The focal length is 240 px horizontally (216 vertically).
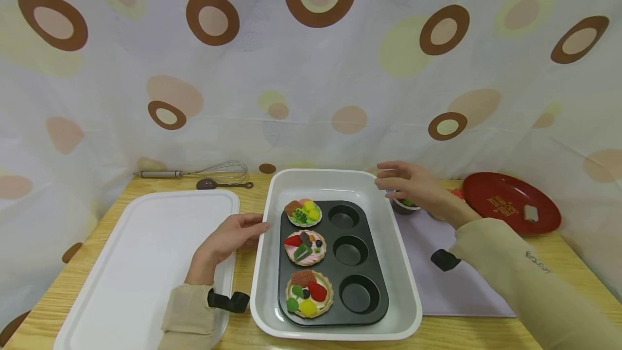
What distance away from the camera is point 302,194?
57.3 centimetres

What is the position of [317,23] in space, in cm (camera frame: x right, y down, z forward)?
(1.8, -25.7, 36.5)

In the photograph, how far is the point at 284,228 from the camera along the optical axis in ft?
1.585

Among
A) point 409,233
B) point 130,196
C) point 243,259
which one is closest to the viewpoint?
point 243,259

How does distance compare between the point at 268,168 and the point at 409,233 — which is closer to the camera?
the point at 409,233

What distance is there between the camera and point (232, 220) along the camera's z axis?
0.421m

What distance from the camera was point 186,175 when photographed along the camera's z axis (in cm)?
60.9

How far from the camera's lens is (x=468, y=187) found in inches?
23.32

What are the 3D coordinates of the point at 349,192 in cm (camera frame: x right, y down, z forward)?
(10.4, 4.3, 56.5)

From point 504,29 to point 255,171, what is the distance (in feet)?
1.846

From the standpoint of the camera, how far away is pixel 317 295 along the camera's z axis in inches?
14.11

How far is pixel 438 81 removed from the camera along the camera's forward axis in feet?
1.453

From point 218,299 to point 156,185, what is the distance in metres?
0.393

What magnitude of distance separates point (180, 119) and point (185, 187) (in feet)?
0.652

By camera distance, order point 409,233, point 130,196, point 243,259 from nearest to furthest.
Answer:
1. point 243,259
2. point 409,233
3. point 130,196

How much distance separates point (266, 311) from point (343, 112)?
0.422m

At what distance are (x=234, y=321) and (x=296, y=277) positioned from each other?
12.8 cm

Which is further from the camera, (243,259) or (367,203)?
(367,203)

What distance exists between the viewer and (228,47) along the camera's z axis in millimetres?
391

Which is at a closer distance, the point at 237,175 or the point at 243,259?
the point at 243,259

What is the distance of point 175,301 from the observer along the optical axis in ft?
1.036

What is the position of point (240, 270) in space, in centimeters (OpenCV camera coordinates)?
(-11.9, 19.4, 44.5)

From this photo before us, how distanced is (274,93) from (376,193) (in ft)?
1.088
